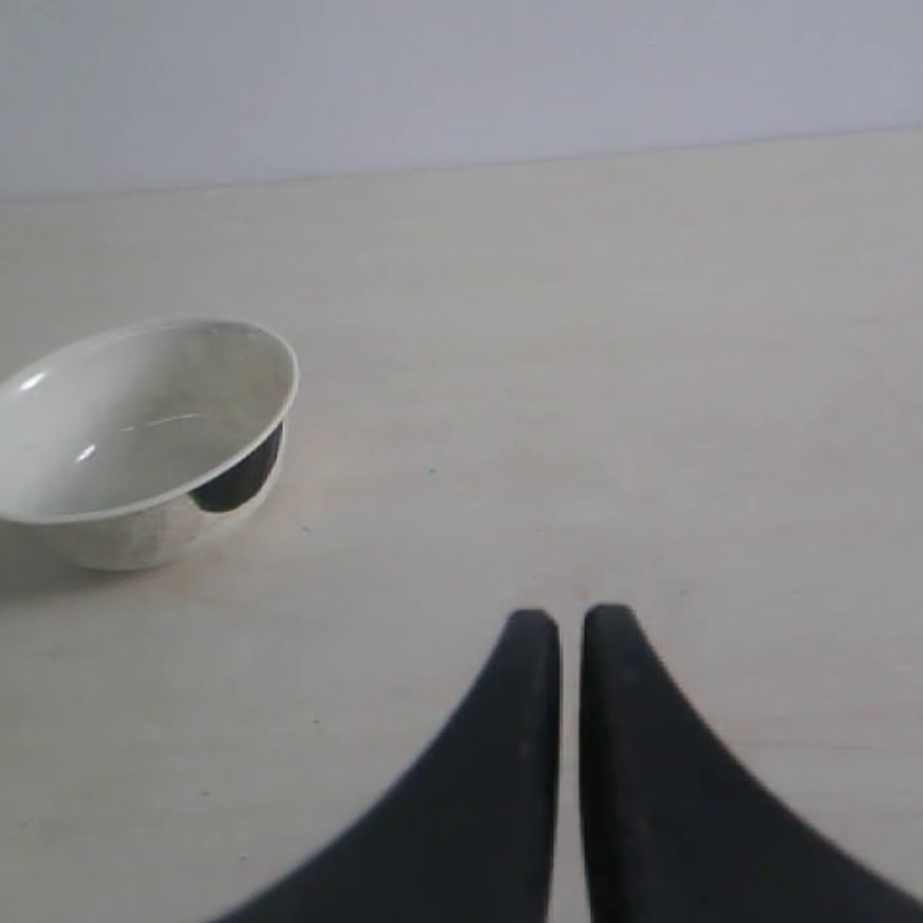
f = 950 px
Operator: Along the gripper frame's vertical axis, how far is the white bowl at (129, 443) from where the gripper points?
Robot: Down by 8.0 centimeters
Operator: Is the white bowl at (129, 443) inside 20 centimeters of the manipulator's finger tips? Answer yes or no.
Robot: No
